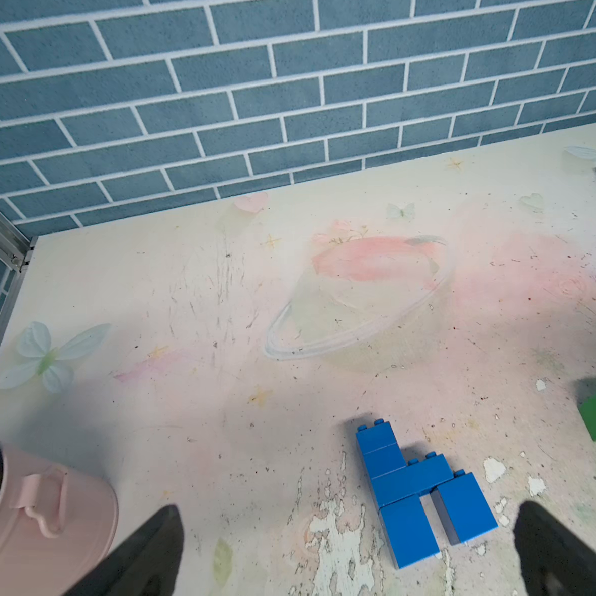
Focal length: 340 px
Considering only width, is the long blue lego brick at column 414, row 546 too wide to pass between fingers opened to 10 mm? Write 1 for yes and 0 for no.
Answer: 1
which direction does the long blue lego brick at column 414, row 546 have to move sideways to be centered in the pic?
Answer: Left
